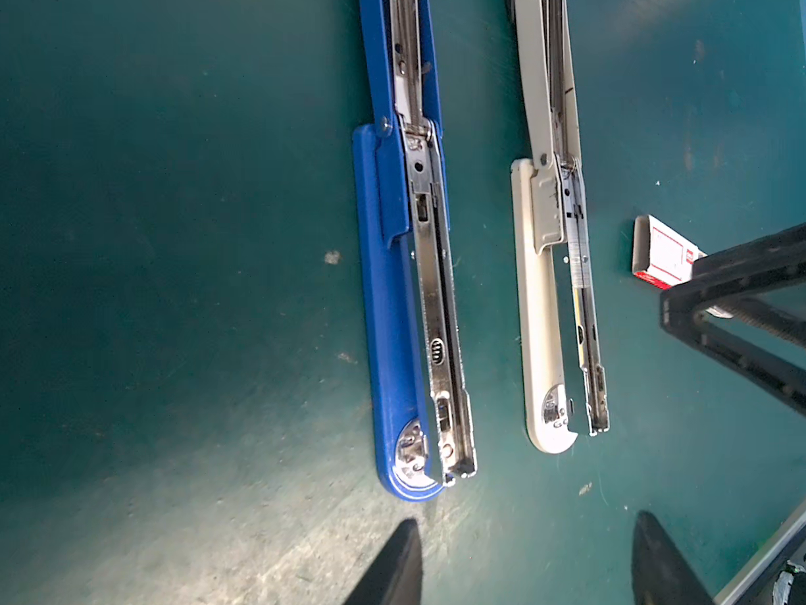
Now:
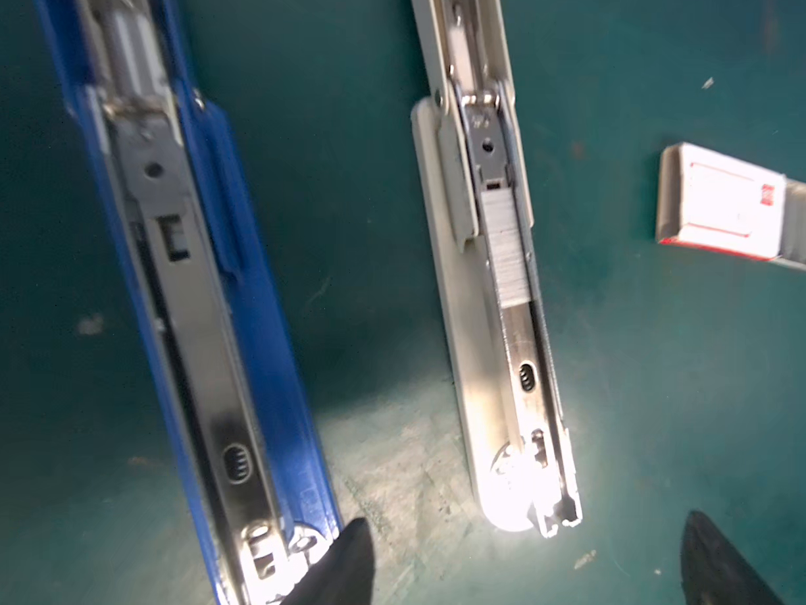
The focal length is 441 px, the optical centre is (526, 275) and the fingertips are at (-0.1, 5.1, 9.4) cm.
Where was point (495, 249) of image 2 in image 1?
[571, 252]
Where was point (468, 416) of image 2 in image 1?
[531, 365]
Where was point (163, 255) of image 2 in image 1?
[416, 217]
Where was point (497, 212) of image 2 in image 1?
[571, 230]
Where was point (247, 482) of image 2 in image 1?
[441, 365]
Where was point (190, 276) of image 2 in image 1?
[426, 232]
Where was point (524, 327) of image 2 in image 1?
[580, 304]
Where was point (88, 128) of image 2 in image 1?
[389, 136]
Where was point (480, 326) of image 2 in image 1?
[545, 304]
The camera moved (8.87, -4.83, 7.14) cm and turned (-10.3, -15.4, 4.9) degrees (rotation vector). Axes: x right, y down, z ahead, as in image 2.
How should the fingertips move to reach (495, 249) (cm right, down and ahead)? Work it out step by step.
In image 1: (571, 252)
Lens distortion: small
Without the rotation = (571, 252) rotated by (10.3, 15.4, -4.9) degrees = (695, 156)
Parallax in x = 695 − 495 = 200 px
Pixels from centre = 695 − 526 = 169 px
Depth = (focal length × move right − pixels from centre × move ahead) / parallax = (441 × 8.87 − 169 × 7.14) / 200 = (3911.67 − 1206.66) / 200 = 2705.01 / 200 = 13.5 cm
Right of the camera = (x − centre x) × depth / focal length = (495 − 526) × 13.5 / 441 = -0.9 cm
Down from the camera = (y − centre y) × depth / focal length = (249 − 275) × 13.5 / 441 = -0.8 cm
From the fingertips = (right, down, depth) − fingertips = (-0.9, -0.8, 13.5) − (-0.1, 5.1, 9.4) = (-0.8, -5.9, 4.1) cm
Between the fingers? no
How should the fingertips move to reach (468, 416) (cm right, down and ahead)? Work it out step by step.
In image 1: (531, 365)
Lens distortion: small
Without the rotation = (531, 365) rotated by (10.3, 15.4, -4.9) degrees = (656, 280)
Parallax in x = 656 − 468 = 188 px
Pixels from centre = 656 − 526 = 130 px
Depth = (focal length × move right − pixels from centre × move ahead) / parallax = (441 × 8.87 − 130 × 7.14) / 188 = (3911.67 − 928.2) / 188 = 2983.47 / 188 = 15.9 cm
Right of the camera ≈ -2.1 cm
Down from the camera ≈ 4.7 cm
From the fingertips = (right, down, depth) − fingertips = (-2.1, 4.7, 15.9) − (-0.1, 5.1, 9.4) = (-2.0, -0.4, 6.5) cm
Between the fingers? no
